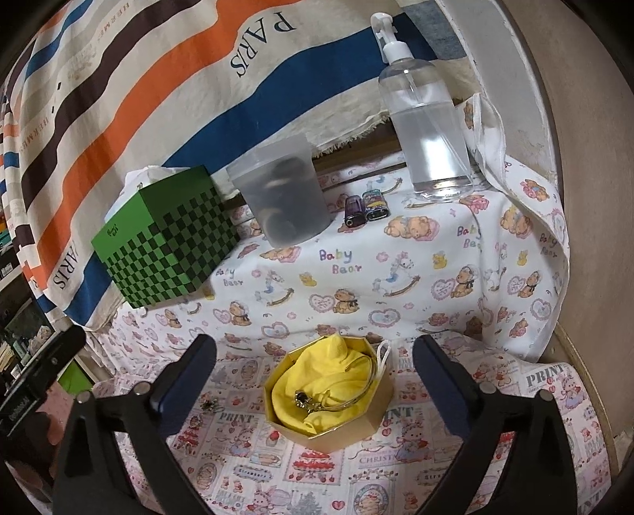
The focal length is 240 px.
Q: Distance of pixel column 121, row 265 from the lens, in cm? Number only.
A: 25.7
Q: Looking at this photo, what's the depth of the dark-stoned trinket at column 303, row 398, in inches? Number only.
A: 8.7
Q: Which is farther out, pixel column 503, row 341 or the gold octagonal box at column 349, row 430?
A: pixel column 503, row 341
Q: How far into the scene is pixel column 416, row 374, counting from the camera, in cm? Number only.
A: 21.7
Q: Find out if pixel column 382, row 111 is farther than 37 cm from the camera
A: nope
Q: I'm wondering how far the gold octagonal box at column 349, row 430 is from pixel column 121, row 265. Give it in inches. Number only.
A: 13.3
